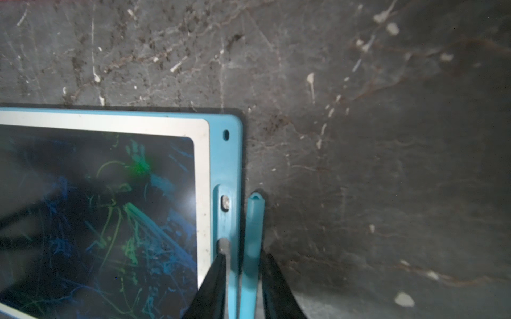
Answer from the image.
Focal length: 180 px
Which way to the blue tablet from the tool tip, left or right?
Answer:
For the blue tablet, it's left.
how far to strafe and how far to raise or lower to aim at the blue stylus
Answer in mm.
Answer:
Move 3 millimetres to the right and 30 millimetres up.
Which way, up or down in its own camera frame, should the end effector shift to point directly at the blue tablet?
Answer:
Head up to aim at the blue tablet.
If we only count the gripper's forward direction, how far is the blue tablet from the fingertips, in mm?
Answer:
Still 29 millimetres.
